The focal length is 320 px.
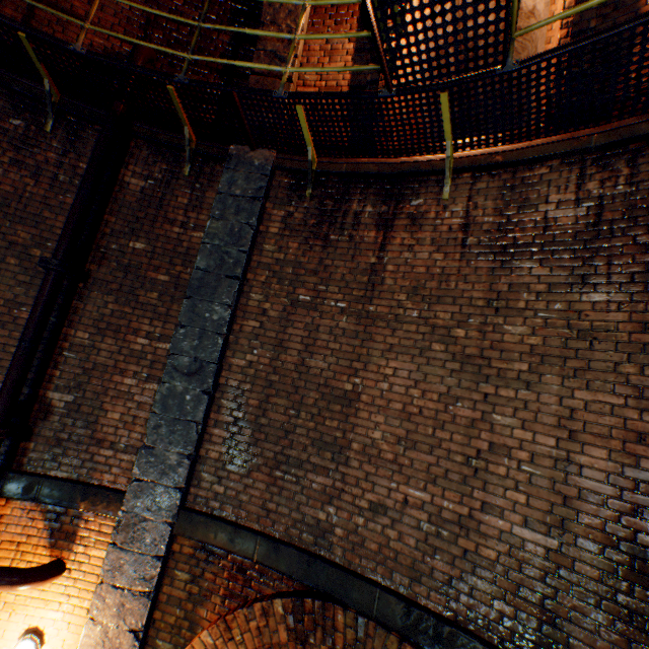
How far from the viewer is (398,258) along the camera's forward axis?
161 inches

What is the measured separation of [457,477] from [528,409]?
0.95m

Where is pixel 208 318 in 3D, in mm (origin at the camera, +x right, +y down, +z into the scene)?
(-1522, -73, 4254)

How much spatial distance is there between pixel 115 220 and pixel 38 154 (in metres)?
1.29

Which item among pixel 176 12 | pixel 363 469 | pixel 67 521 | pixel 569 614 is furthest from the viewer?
pixel 176 12

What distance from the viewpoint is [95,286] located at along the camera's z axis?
443 centimetres

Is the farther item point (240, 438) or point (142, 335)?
point (142, 335)

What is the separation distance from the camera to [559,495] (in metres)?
2.79

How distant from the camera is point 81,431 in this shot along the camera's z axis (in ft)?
13.6

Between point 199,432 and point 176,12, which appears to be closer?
point 199,432

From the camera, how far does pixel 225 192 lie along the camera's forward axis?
459cm

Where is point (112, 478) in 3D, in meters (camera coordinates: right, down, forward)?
(-2.69, 1.94, 4.10)

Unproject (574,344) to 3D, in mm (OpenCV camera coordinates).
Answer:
(2321, 184, 3014)

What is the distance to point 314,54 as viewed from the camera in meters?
4.92

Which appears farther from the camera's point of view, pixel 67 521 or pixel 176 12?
pixel 176 12

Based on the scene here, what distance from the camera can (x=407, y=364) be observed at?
3.73m

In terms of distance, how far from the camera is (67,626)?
381 cm

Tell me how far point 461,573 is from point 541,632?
640 millimetres

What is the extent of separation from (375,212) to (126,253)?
352 cm

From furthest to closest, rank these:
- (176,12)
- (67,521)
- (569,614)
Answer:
(176,12)
(67,521)
(569,614)

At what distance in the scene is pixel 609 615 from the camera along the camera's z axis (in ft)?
7.98

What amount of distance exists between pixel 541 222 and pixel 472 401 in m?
2.03

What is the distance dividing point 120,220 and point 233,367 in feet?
8.78
